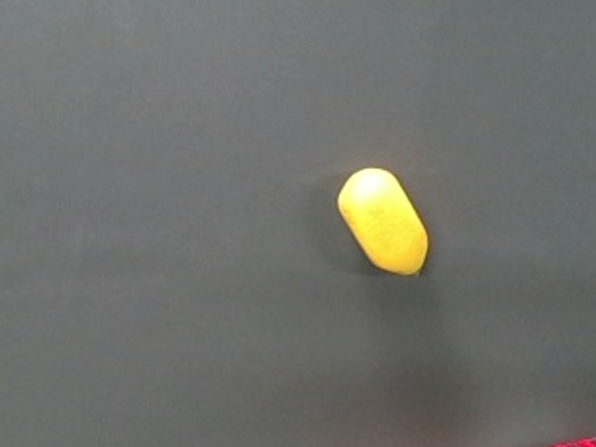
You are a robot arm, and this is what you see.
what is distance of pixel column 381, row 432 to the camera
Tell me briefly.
About 0.606 metres.
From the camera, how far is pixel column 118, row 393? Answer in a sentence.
I'd estimate 0.593 metres.
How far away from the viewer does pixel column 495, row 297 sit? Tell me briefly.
About 0.592 metres.
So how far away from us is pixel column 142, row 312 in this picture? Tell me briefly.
0.584 metres or so.
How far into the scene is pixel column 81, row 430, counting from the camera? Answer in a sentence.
Pixel column 81, row 430 sits about 0.596 metres away.
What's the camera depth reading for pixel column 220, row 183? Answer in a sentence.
I'd estimate 0.572 metres.
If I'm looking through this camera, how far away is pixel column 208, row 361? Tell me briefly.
Approximately 0.593 metres.
